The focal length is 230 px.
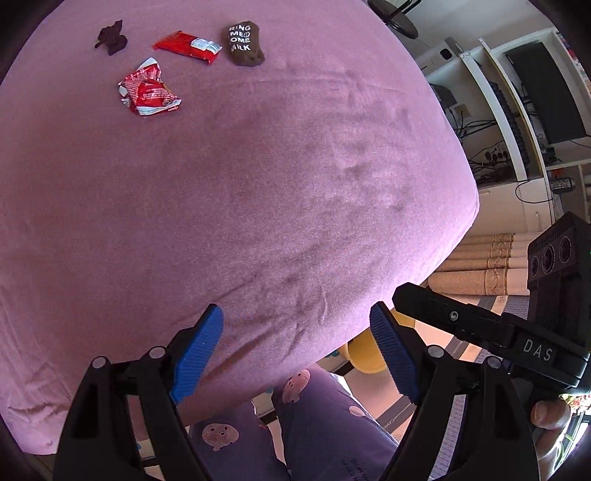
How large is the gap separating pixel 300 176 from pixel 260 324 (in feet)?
0.56

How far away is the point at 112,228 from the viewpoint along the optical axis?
0.590 feet

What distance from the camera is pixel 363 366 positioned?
2.054 ft

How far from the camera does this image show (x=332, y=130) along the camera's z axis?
0.904ft

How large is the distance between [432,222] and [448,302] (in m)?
0.28

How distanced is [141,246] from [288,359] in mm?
200

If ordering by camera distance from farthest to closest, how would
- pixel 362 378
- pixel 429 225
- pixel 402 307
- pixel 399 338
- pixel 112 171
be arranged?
pixel 362 378 → pixel 429 225 → pixel 112 171 → pixel 402 307 → pixel 399 338

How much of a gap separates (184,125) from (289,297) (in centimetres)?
23.0

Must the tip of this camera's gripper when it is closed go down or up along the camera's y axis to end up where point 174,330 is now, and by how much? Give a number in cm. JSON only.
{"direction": "down", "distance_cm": 5.1}

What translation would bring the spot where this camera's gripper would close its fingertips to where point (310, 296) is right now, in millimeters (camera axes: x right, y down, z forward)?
(15, 19, 117)

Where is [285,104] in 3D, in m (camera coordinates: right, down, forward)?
(-0.015, -0.186, 0.254)

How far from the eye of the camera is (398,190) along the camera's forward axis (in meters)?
0.31

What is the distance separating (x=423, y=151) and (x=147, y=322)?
0.48 m

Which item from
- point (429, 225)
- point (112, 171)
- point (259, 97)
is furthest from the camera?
point (429, 225)

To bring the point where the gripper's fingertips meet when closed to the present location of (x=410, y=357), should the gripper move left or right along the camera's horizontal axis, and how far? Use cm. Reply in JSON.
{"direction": "right", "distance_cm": 4.4}

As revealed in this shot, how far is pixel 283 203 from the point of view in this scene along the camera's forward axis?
0.25 metres

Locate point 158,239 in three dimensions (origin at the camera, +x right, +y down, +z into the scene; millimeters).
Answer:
(-140, -7, 200)

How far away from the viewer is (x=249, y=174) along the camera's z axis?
234 millimetres

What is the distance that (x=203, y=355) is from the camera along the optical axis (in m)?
0.09

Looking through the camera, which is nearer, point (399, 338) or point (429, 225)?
point (399, 338)

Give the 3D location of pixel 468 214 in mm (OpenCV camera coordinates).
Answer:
(389, -74, 405)

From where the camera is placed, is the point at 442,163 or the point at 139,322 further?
the point at 442,163

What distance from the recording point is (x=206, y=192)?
0.22m

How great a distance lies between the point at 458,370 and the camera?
2.38 inches

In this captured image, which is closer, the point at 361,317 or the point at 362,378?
the point at 361,317

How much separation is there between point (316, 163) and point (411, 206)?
16.4cm

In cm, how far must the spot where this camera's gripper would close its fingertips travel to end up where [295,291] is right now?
11.4
